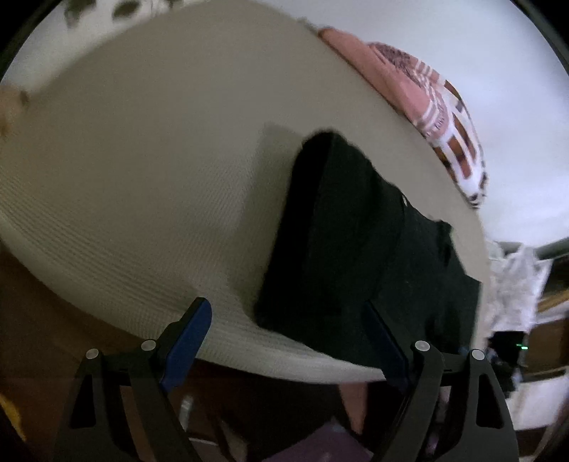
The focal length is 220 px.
**Question:** Is the spot at pixel [135, 250] further back in the scene than the black pants at [359, 249]?
**Answer:** No

**Question:** Who's closer to the camera, the beige mattress at [142, 171] or the spot at pixel [262, 154]?
**Answer:** The beige mattress at [142, 171]

**Question:** Could you tell me how far apart the beige mattress at [142, 171] and the black pants at [359, 249] really are in inches?
**Answer:** About 6.2 inches

**Question:** Please tell me the depth of the spot at pixel [208, 311] as seen from the camera. (in inches)
**Answer:** About 4.2 inches

**Question:** Based on this photo, what's the distance between the spot at pixel [208, 311] and the spot at pixel [157, 376] in inches?
**Answer:** About 2.1 inches

**Question:** Estimate how far the spot at pixel [135, 250] lies from the spot at pixel [262, 154] in the physical scene. (in inches)
**Answer:** About 4.8 inches

